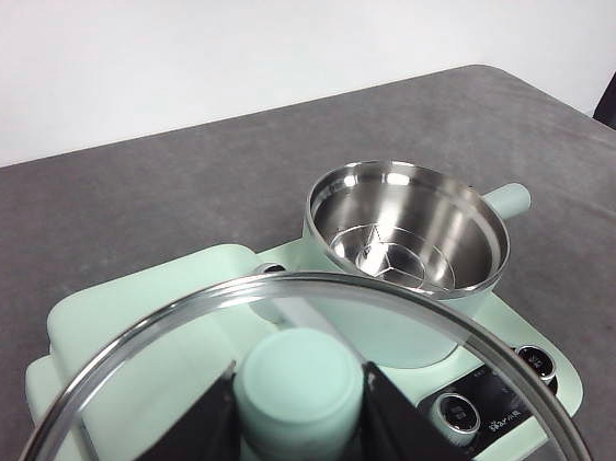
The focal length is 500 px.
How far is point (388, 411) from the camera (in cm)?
9.5
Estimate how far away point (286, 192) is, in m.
0.627
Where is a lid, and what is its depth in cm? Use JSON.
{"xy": [209, 393], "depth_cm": 10.4}
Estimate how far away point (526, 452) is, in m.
0.352
